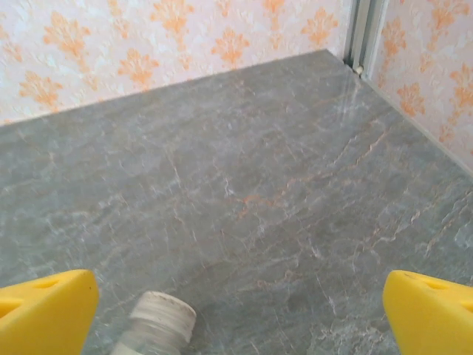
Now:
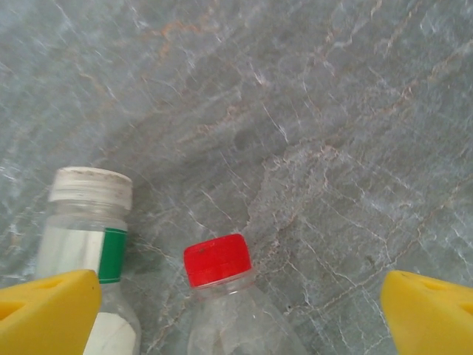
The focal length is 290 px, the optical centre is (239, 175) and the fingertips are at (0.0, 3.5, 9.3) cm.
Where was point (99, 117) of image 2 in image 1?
[179, 254]
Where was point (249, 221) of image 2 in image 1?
out of view
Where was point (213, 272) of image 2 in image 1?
out of view
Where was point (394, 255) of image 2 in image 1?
out of view
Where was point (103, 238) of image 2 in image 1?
out of view
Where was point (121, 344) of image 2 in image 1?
out of view
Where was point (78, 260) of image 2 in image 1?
out of view
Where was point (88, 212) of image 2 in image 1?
[157, 335]
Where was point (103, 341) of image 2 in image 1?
out of view
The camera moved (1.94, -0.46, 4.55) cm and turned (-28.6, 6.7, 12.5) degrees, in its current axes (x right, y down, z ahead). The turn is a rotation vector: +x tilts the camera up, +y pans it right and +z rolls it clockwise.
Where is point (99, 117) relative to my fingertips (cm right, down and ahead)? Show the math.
Same point in image 1: (179, 254)
Lens distortion: small
Corrected for the turn = (179, 254) rotated by (28.6, -6.7, -12.5) degrees = (147, 123)
Disparity in x = 147 − 99 = 48 px
Pixels from centre = 147 − 239 = -92 px
Depth = (focal length × move right − pixels from centre × move ahead) ÷ disparity = (290 × 1.94 − (-92) × 4.55) ÷ 48 = (562.6 − (-418.6)) ÷ 48 = 981.2 ÷ 48 = 20.4 cm
Right of the camera = (x − centre x) × depth ÷ focal length = (99 − 239) × 20.4 ÷ 290 = -9.8 cm
Down from the camera = (y − centre y) × depth ÷ focal length = (117 − 175) × 20.4 ÷ 290 = -4.1 cm
From the fingertips = (right, down, depth) − fingertips = (-9.8, -4.1, 20.4) − (0.0, 3.5, 9.3) = (-9.8, -7.6, 11.1) cm
Between the fingers? no
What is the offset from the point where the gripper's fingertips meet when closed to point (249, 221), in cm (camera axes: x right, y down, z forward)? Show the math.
Same point in image 1: out of view, so can't triangulate
Depth by eye ≈ 17.4 cm
Right of the camera = (x − centre x) × depth ÷ focal length = (249 − 239) × 17.4 ÷ 290 = 0.6 cm
Down from the camera = (y − centre y) × depth ÷ focal length = (221 − 175) × 17.4 ÷ 290 = 2.8 cm
From the fingertips = (right, down, depth) − fingertips = (0.6, 2.8, 17.4) − (0.0, 3.5, 9.3) = (0.6, -0.7, 8.1) cm
Between the fingers? no
